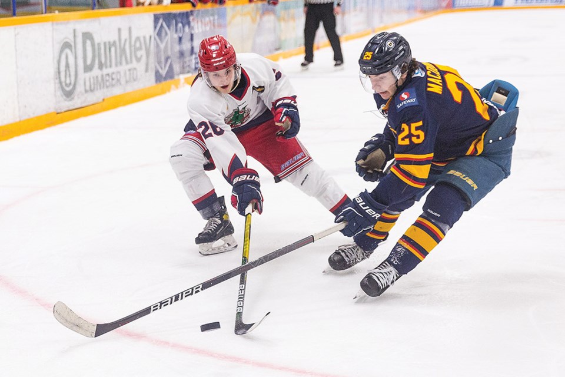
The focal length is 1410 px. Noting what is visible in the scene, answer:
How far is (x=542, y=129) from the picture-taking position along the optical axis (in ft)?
30.7

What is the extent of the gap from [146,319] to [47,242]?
153 centimetres

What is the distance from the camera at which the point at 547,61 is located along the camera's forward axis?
16094 mm

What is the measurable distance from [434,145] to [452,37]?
1831 cm

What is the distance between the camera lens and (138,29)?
11992 mm

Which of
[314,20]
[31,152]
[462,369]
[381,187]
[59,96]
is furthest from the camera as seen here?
[314,20]

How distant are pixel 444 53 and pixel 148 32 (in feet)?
22.2

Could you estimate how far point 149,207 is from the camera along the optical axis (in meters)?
6.51

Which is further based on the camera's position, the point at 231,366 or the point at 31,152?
the point at 31,152

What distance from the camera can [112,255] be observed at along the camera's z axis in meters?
5.27

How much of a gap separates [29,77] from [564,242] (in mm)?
5181

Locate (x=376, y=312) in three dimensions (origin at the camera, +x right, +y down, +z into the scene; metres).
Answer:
(0.28, 0.37, 4.19)

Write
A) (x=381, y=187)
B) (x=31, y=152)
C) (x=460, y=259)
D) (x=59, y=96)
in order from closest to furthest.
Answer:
(x=381, y=187) < (x=460, y=259) < (x=31, y=152) < (x=59, y=96)

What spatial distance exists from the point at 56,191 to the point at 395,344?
11.8 feet

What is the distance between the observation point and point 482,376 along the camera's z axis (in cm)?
344

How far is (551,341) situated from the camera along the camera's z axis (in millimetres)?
3783

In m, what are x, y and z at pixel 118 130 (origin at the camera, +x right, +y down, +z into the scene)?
(-1.16, -0.41, 10.01)

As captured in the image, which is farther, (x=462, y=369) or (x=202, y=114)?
(x=202, y=114)

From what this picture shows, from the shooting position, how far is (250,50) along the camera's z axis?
54.0 ft

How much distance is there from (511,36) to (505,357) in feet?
62.9

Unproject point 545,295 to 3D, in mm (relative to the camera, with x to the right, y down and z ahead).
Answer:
(821, 333, 4395)

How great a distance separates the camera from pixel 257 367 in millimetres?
3533

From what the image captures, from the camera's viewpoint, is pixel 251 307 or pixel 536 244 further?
pixel 536 244
